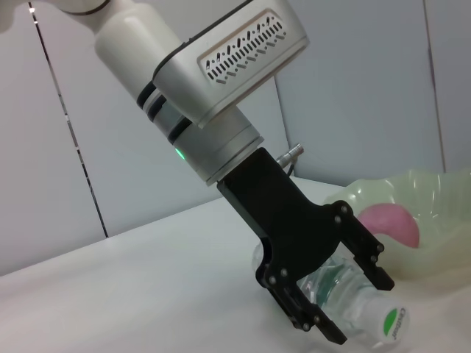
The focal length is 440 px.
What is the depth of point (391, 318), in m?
0.33
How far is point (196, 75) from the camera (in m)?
0.27
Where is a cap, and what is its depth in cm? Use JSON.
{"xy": [390, 323], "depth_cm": 32.8}
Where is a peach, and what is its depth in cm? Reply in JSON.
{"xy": [390, 223], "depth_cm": 46.4}
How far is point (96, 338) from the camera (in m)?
0.48
